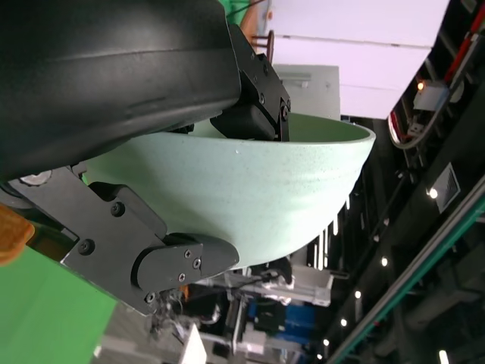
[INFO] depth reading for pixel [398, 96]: 2.1 m.
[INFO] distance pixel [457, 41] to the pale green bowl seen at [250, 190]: 5.3 m.
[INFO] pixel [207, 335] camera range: 3.3 m.
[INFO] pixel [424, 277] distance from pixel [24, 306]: 4.9 m.
